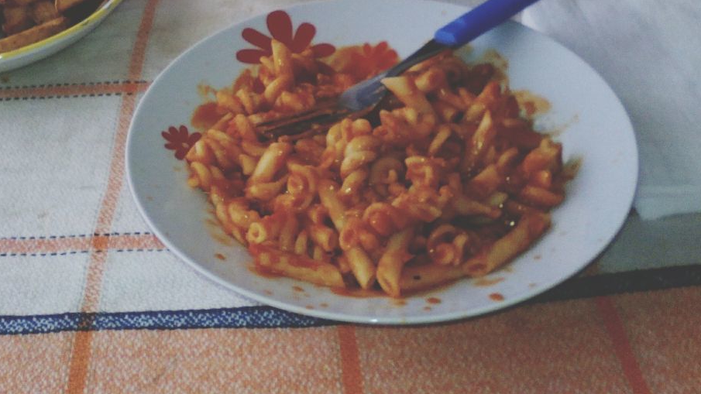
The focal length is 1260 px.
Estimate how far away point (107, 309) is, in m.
0.508
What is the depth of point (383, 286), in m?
0.476
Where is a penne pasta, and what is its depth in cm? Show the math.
Location: (379, 174)
Opposite edges: (186, 159), (563, 186)
Size in the image = √((563 - 186)² + (186 - 159)²) = 378 px
Physical size ≈ 15.5 cm
Distance = focal length · physical size / size in the image = 1260 · 15.5 / 378 = 51.7 cm
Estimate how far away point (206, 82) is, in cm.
56.8
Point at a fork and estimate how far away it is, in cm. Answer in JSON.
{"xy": [439, 42], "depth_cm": 56.8}
